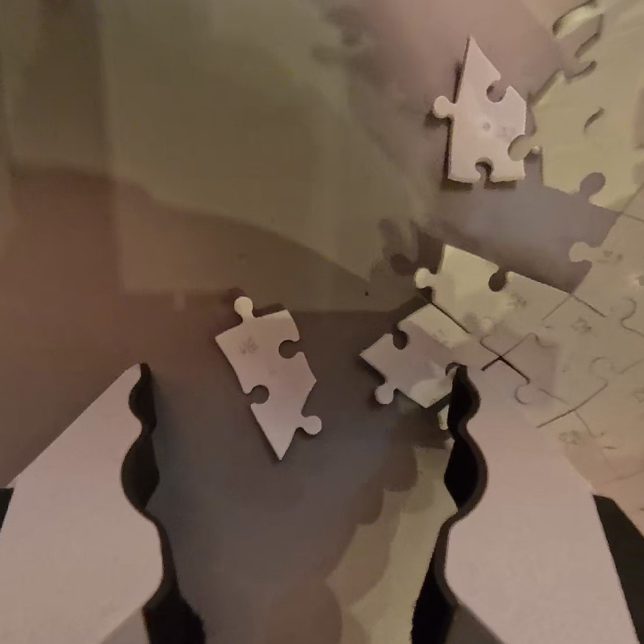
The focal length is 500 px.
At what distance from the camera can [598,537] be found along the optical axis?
0.08 metres

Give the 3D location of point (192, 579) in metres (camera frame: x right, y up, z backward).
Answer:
(-0.039, -0.078, -0.136)

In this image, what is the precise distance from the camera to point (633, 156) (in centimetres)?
11.8

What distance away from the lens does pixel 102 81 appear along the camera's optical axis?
163mm

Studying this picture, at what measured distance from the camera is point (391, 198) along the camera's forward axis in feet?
0.54

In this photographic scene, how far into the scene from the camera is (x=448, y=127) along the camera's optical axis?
16.9cm

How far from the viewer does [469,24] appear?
0.17m

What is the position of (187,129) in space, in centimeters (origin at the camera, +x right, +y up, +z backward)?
(-4.1, 5.5, -16.2)

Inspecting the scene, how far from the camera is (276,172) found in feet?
0.53

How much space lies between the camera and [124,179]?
158 millimetres

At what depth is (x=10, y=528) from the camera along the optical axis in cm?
7.3

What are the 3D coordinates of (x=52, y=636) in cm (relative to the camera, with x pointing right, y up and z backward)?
(-3.5, -4.1, -5.6)
